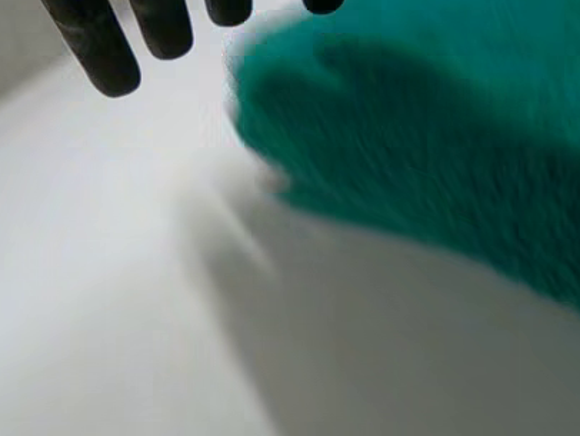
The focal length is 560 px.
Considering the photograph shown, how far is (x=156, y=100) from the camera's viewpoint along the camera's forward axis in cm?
38.6

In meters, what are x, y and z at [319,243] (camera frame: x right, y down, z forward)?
(0.011, 0.009, 0.198)

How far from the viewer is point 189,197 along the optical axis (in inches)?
10.48

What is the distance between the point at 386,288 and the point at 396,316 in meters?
0.012

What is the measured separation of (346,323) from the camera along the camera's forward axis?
167mm

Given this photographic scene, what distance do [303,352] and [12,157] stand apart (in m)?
0.376

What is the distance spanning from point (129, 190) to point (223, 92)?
0.271 ft

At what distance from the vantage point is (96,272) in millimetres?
258

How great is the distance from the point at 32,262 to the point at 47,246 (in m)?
0.011

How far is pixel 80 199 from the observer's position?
326 mm

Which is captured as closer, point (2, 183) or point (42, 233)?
point (42, 233)

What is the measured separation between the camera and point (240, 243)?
221 millimetres

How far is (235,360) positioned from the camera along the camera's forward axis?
17.7 centimetres

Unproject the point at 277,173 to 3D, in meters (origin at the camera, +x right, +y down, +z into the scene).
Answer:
(-0.005, -0.019, 0.242)

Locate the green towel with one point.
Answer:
[479,159]

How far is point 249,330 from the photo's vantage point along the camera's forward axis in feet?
0.604

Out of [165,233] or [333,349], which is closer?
[333,349]

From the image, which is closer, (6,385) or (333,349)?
(333,349)
